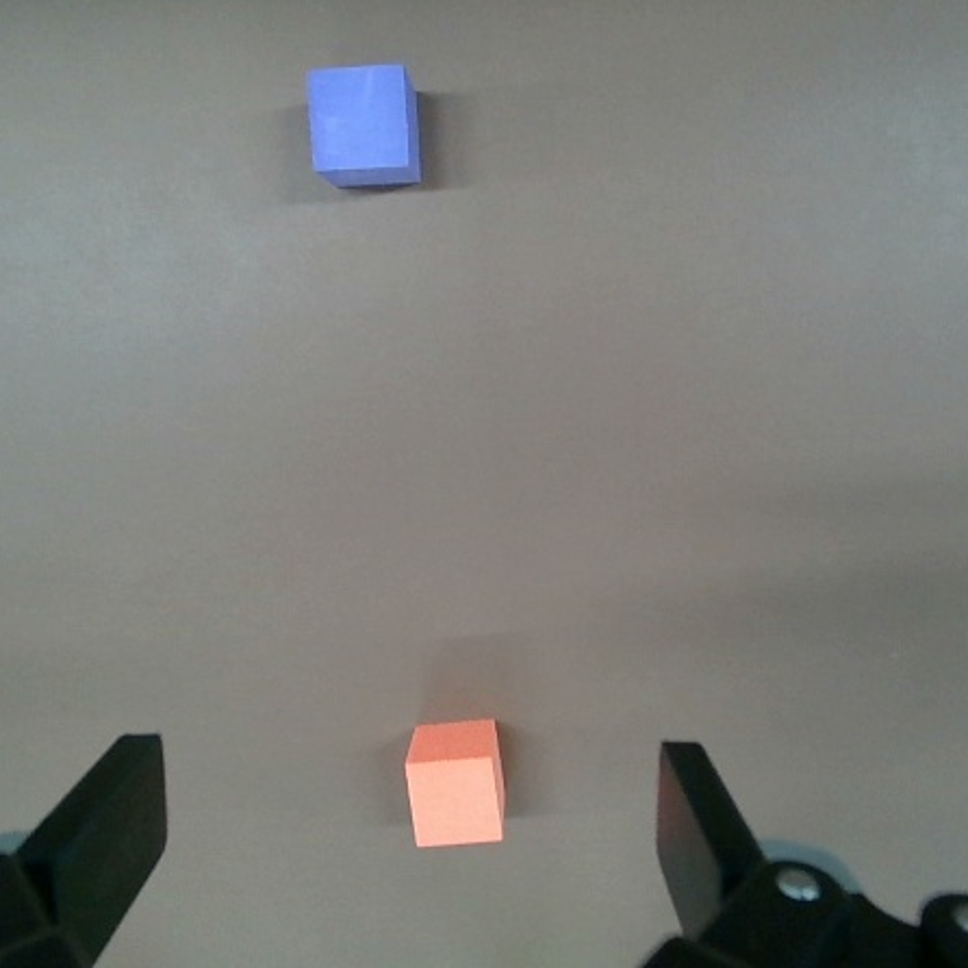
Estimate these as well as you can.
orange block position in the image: 454,782
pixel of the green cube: green cube not found
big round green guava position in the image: big round green guava not found
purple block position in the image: 359,124
